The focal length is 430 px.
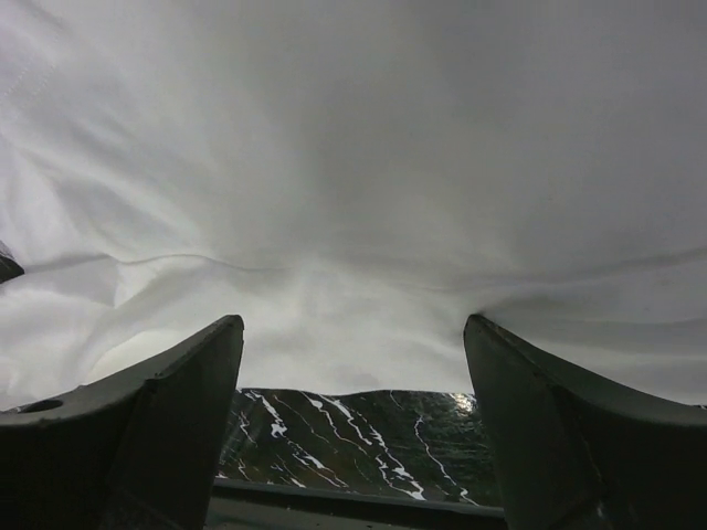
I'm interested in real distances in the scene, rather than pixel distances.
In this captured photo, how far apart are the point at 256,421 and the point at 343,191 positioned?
197 millimetres

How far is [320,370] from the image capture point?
19.7 cm

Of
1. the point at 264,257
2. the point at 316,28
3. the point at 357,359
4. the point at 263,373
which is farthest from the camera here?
the point at 263,373

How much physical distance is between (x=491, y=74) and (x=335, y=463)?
0.251 m

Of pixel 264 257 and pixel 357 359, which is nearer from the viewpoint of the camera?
pixel 264 257

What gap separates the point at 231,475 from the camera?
377 millimetres

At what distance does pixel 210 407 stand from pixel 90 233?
0.121 m

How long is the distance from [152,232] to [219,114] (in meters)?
0.072

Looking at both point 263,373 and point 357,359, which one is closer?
point 357,359

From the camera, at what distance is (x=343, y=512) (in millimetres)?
338

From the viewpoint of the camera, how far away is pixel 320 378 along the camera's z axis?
0.202 meters

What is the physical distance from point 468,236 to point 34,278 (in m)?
0.236

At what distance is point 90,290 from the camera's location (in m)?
0.219

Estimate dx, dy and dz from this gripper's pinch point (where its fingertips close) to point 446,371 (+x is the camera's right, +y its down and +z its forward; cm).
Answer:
(3.7, 2.1, 2.3)

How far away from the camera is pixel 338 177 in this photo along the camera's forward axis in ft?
0.423

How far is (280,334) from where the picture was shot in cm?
18.7

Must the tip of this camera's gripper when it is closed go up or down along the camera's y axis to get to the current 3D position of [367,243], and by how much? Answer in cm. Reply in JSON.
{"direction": "up", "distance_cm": 2.8}

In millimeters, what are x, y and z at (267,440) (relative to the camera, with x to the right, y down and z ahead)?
(-61, 115, 291)

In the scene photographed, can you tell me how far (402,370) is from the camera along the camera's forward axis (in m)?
0.182

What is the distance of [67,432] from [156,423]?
0.027 meters

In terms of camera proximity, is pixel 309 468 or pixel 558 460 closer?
pixel 558 460

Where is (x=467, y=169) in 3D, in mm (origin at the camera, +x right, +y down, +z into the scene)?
(29, -26, 113)

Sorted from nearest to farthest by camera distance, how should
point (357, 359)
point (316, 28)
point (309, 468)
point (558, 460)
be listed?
point (558, 460)
point (316, 28)
point (357, 359)
point (309, 468)

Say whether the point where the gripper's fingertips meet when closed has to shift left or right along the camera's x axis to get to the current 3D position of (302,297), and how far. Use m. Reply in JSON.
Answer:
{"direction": "left", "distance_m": 0.020}

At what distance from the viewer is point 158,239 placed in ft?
0.588

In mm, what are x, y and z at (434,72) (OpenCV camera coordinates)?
(18, -46, 101)

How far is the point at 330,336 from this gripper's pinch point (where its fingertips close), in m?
0.033
